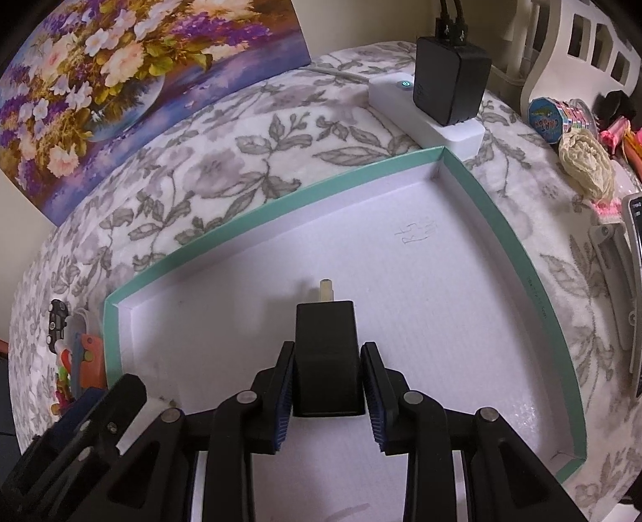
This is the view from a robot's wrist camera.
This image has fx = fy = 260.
Comparing how far point (259, 302) and point (541, 311) are from the camera, the farther is point (259, 302).
By my estimate, the black charger located at (326, 363) is 10.1 centimetres from the camera.
Seen from the camera, point (278, 311) lies at a depth of 15.6 centimetres.
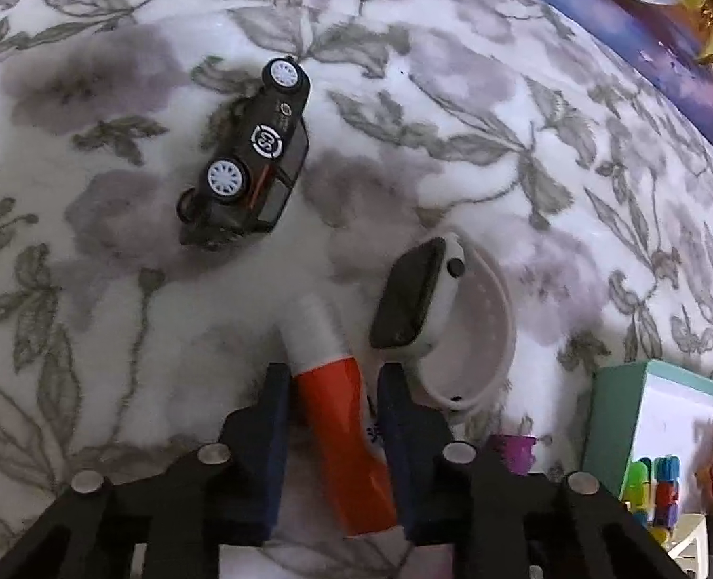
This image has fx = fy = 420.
By my estimate, point (70, 468) is 9.9 centimetres from the camera.
Seen from the camera, the black toy car located at (251, 160) lies at a depth of 11.2 centimetres.
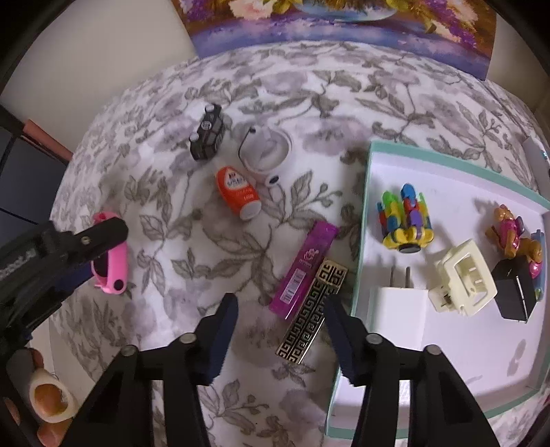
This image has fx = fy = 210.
By my estimate, the black toy car located at (207, 137) is 19.2 centimetres from the camera.
Seen from the camera, the round white case located at (266, 151) lies at a depth of 19.8 centimetres.
